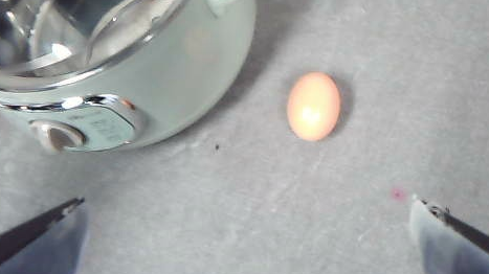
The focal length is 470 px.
<question>How wide is the egg where the fingers would close on it? Measure in centimetres. Reply in plain English.</question>
<answer>The egg is roughly 4.2 cm across.</answer>
<question>What's the z-distance of the egg from the camera? Measure in centimetres. Reply in plain English.</question>
<answer>The distance from the camera to the egg is 37.4 cm.</answer>
<question>Please determine how far apart the knob at (56, 136) and the egg at (313, 100) are. Measure in centimetres. Reply in plain English.</question>
<answer>The estimated distance from the egg at (313, 100) to the knob at (56, 136) is 19.7 cm.</answer>
